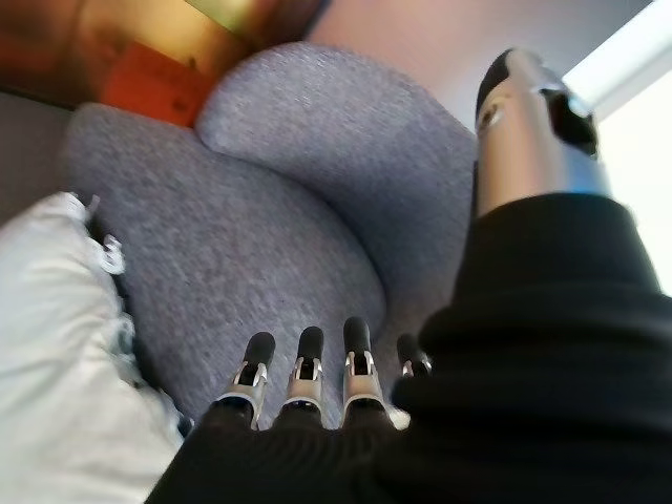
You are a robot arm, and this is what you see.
larger camera distance point column 623, row 106 or point column 41, row 287 = point column 623, row 106
spatial distance point column 360, row 289 to point column 326, row 278 = 4.9 inches
camera range to point column 326, row 278 = 25.7 inches
sensor-to-point column 296, row 266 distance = 23.8 inches
